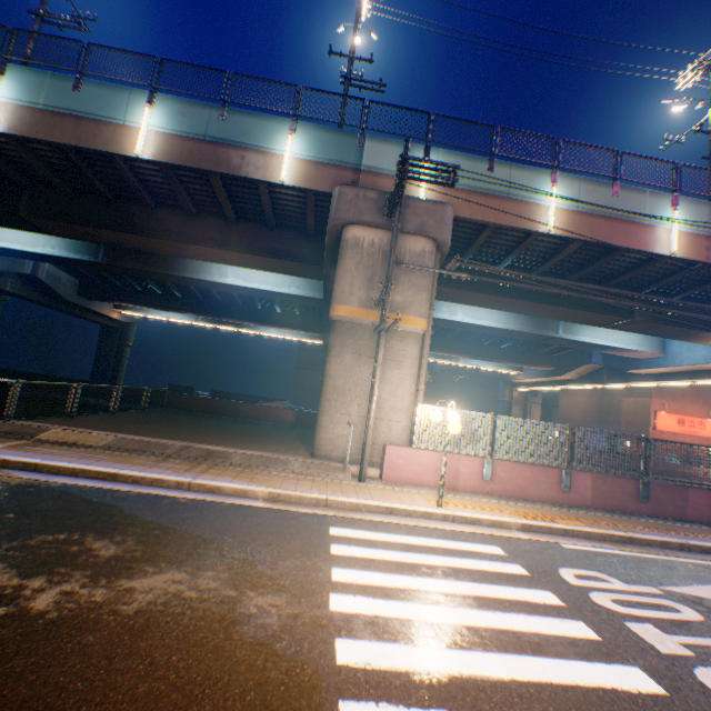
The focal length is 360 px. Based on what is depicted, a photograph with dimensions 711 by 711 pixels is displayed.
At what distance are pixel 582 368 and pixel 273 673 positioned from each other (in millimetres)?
34450

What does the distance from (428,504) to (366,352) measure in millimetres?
5110

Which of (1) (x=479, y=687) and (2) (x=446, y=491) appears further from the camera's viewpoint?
(2) (x=446, y=491)

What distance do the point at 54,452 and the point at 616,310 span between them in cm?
2175

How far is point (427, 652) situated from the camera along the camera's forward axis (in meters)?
3.45

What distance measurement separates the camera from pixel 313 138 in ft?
42.6

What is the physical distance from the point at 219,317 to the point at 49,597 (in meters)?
31.0

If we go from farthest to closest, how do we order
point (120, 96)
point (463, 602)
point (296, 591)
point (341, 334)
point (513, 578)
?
point (120, 96), point (341, 334), point (513, 578), point (463, 602), point (296, 591)

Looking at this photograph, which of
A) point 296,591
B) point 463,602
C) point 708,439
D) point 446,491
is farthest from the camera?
point 708,439

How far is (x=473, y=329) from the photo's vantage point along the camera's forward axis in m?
23.5

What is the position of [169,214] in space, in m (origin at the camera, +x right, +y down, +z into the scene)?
(-8.22, -6.21, 15.71)

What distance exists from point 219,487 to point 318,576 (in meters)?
3.58

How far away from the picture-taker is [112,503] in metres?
6.05

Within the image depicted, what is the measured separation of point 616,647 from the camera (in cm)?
399

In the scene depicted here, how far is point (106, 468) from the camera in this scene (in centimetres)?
734

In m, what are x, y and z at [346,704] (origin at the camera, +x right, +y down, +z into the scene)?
(-0.07, 2.68, 2.73)

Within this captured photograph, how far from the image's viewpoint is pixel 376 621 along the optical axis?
151 inches

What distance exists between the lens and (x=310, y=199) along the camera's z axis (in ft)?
43.9

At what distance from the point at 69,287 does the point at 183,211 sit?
856 inches

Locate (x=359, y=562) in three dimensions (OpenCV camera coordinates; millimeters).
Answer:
(57, 3014, 5172)

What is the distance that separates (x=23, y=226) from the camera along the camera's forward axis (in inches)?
643

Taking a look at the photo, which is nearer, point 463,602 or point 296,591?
point 296,591

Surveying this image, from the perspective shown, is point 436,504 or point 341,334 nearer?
point 436,504
